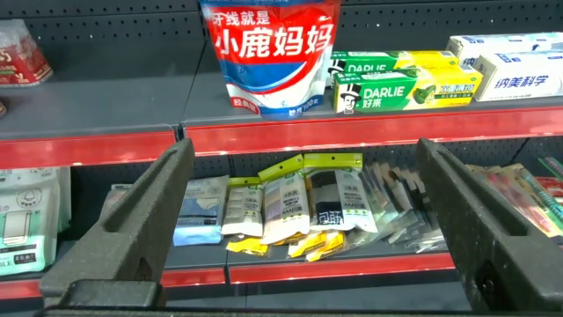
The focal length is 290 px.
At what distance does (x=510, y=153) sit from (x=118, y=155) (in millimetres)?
1036

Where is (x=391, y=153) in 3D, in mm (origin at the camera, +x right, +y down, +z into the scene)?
(341, -19, 873)

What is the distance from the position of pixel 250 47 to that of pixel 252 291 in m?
0.899

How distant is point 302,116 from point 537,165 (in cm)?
89.1

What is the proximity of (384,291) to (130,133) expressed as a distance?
0.959m

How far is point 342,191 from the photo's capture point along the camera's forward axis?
0.713 meters

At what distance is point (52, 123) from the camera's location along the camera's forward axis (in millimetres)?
390

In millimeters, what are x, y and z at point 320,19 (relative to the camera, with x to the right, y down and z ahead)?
(44, -150, 307)

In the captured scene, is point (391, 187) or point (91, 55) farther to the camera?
point (391, 187)

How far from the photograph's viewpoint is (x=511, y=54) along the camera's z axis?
40.7 centimetres

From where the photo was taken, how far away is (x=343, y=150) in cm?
80.5

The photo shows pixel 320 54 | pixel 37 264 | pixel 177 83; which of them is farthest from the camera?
pixel 37 264

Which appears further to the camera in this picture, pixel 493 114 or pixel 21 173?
pixel 21 173

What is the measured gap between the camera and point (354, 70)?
396 mm

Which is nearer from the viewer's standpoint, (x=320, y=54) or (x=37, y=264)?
(x=320, y=54)

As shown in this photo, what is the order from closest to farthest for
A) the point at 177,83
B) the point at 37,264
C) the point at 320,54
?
the point at 320,54, the point at 177,83, the point at 37,264

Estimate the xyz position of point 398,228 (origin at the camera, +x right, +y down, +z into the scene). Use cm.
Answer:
(30.9, 17.7, 74.5)

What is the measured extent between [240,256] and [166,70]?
455 mm

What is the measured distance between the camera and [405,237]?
2.448 feet

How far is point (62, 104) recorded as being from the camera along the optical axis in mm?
428

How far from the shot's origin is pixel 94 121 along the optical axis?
1.279 feet

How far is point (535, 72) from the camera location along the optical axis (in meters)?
0.379

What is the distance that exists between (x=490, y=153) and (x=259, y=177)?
701 millimetres
